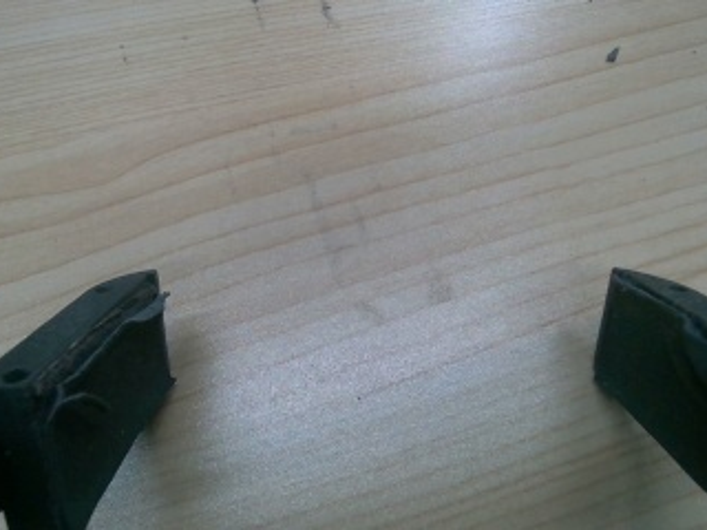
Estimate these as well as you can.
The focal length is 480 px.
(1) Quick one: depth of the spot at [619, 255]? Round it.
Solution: 12 centimetres
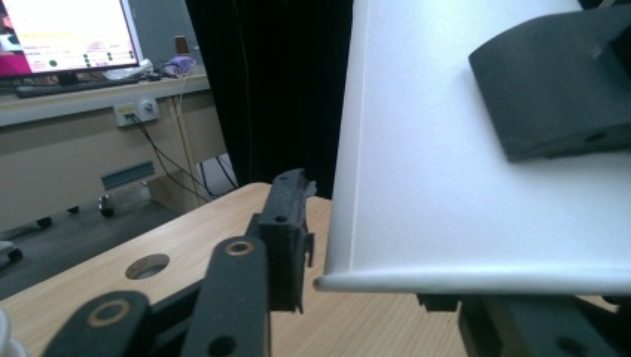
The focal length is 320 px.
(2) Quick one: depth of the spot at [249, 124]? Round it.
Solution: 139 centimetres
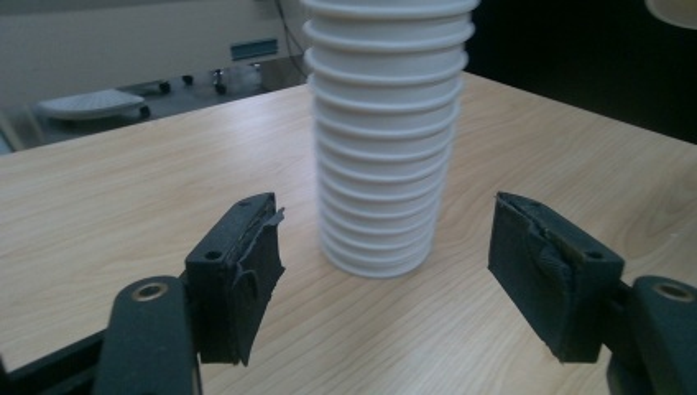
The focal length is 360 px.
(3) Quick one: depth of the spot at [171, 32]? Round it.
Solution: 130 centimetres
